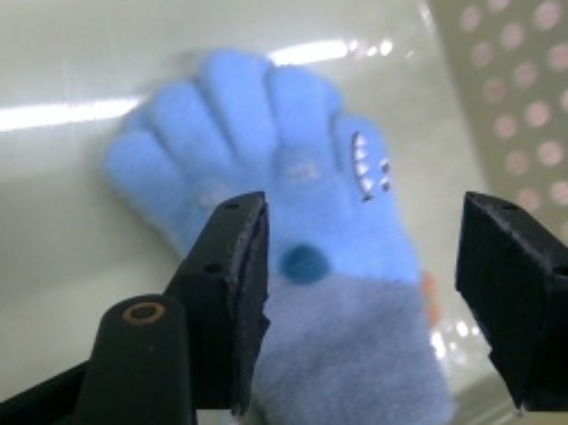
### Judge whether the fuzzy blue monster-face glove at (297, 210) lies more than 220 mm away from the camera. (Y/N)
N

### Tell me how far it is between the fuzzy blue monster-face glove at (297, 210) and the point at (297, 10).
86 mm

### Of the point at (292, 114) and the point at (199, 328), which sits deeper in the scene?
the point at (292, 114)

### Using depth, how far is the point at (219, 41) from the point at (199, 328)?
128 mm

### Work out whether the point at (297, 10) or the point at (237, 281) is the more distant one.
the point at (297, 10)

